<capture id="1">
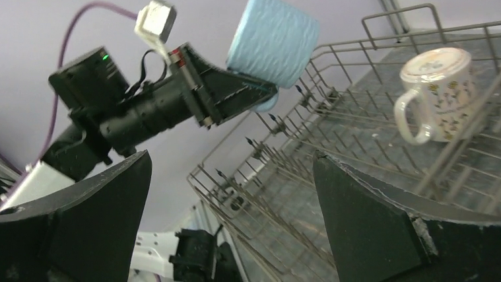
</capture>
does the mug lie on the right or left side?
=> Right
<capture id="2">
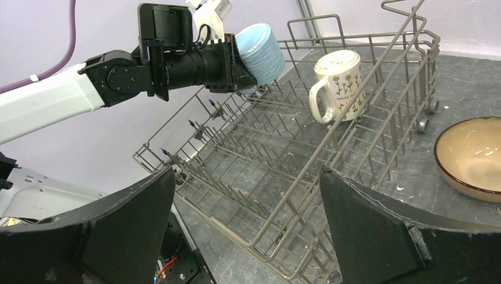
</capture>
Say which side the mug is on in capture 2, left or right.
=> Right
